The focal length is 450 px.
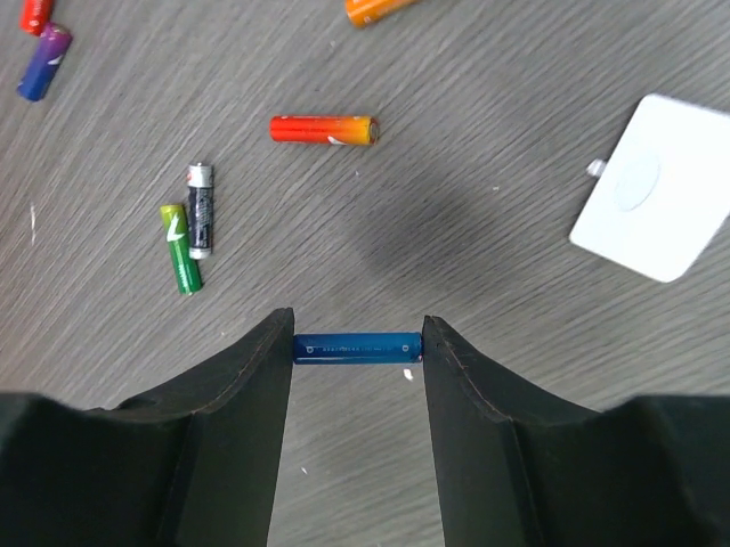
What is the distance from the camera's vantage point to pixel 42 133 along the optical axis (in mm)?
241

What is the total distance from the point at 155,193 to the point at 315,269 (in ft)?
0.308

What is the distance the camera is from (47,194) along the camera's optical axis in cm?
25.0

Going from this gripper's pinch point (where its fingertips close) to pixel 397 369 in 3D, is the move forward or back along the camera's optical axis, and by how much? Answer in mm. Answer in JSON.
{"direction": "forward", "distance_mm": 35}

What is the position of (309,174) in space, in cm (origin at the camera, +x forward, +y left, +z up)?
(18.2, 2.3, 4.0)

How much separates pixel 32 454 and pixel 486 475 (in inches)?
2.43

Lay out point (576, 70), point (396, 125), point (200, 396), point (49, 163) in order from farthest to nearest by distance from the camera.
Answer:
point (49, 163) → point (396, 125) → point (576, 70) → point (200, 396)

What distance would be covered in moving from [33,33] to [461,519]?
0.918ft

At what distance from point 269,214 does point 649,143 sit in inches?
5.56

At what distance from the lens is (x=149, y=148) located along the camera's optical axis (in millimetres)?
213

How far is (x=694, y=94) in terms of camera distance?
0.127 meters

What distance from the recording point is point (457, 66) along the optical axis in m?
0.151

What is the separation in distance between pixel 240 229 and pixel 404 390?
10.1cm

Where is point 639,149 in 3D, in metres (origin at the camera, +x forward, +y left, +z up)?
(0.132, -0.082, 0.037)

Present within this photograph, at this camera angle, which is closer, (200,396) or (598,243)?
(200,396)

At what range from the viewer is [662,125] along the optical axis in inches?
5.07

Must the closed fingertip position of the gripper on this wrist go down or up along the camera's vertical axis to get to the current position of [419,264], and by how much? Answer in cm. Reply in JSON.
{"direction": "up", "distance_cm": 2.1}

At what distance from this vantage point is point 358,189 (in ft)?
0.574

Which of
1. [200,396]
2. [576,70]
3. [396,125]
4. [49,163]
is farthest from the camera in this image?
[49,163]

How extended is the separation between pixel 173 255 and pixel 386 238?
10.4 centimetres

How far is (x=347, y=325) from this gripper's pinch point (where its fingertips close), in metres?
0.041

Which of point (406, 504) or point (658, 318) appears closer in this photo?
point (658, 318)

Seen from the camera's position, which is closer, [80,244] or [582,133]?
[582,133]

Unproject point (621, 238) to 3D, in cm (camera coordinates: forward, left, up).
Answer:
(13.9, -7.9, 1.1)

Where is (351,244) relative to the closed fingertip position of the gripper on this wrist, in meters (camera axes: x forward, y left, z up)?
(0.032, 0.003, 0.029)

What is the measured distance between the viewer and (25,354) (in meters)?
0.293

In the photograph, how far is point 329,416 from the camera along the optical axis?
0.669 feet
